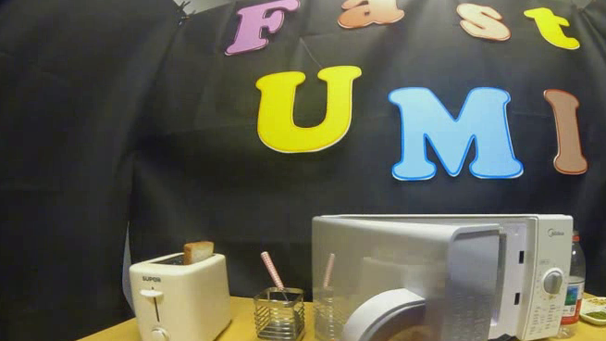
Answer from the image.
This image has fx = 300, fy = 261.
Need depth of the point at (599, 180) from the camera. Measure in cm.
About 58.4 centimeters from the camera.

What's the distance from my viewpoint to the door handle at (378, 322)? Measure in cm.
Approximately 10.0 centimeters.

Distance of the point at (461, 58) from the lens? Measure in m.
Its depth is about 0.787 meters.

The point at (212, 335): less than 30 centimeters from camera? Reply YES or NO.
NO

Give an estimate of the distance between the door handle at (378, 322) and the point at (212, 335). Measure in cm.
roughly 44.0 centimeters

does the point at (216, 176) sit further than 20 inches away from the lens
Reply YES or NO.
YES

